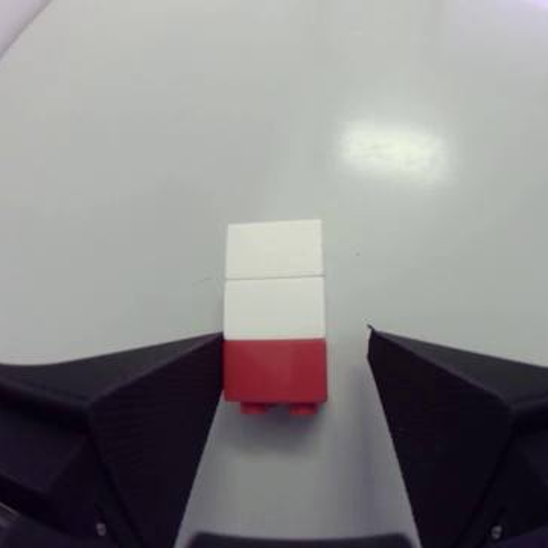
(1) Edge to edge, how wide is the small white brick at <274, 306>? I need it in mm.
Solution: 21 mm
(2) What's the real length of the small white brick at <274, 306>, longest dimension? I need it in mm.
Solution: 36 mm
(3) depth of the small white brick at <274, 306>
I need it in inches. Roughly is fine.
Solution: 5 in
